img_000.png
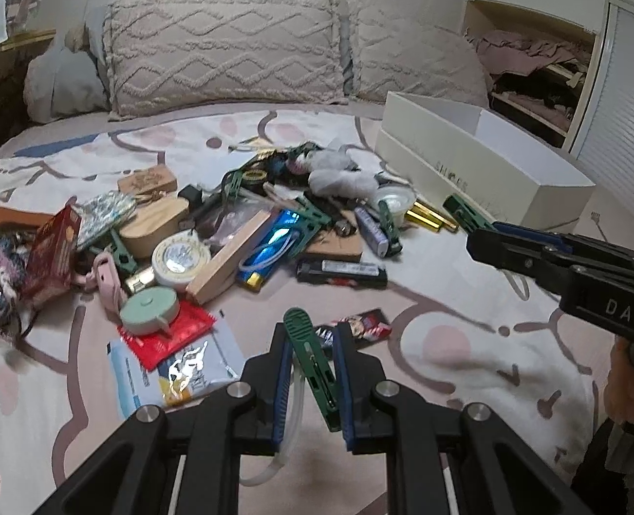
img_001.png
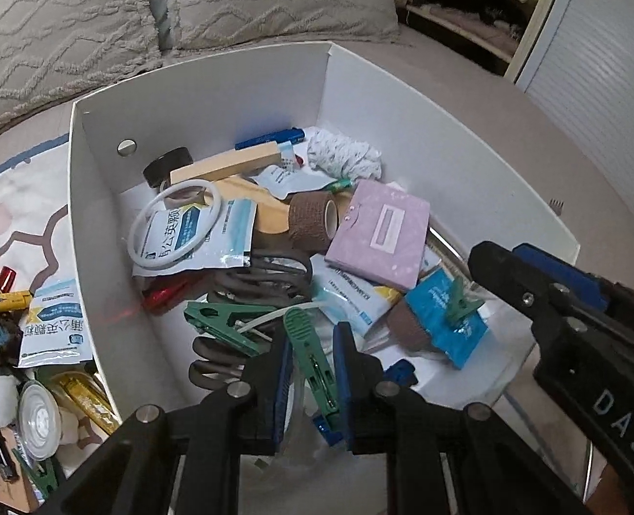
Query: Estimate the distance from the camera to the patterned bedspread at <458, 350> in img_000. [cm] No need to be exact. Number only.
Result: 22
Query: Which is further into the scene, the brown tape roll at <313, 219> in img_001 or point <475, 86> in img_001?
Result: point <475, 86> in img_001
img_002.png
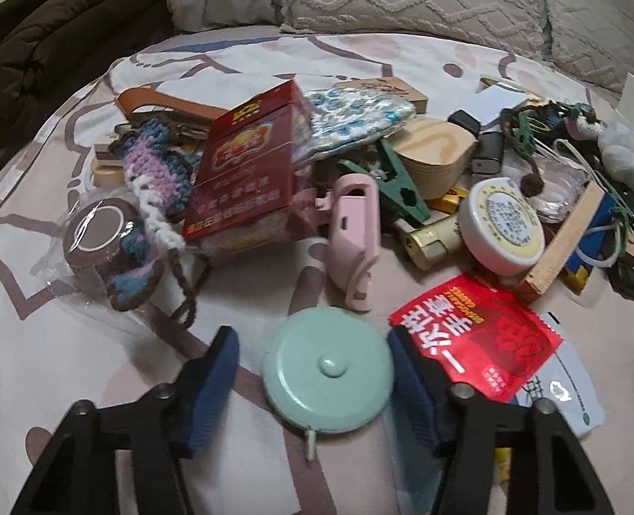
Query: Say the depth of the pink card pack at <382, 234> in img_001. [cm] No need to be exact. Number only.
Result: 22
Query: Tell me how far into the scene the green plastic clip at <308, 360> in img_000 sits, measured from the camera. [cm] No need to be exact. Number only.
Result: 11
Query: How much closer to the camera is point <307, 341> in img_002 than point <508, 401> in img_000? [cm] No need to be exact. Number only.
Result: 8
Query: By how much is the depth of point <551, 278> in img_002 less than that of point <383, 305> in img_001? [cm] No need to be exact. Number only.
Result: 9
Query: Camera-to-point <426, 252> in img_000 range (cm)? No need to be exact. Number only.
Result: 31
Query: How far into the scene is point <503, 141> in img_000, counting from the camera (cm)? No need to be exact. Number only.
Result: 49
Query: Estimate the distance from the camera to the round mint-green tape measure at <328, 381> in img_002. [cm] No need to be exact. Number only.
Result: 9
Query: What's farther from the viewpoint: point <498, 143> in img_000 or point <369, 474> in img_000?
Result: point <498, 143> in img_000
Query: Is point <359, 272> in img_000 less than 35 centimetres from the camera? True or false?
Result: true
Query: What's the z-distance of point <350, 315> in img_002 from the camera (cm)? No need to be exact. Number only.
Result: 11
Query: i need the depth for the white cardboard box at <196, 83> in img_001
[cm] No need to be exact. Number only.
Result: 22
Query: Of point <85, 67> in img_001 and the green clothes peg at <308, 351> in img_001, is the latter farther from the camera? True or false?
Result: false
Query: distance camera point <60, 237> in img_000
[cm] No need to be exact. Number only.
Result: 18
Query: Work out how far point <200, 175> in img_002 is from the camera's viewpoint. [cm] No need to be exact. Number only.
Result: 13
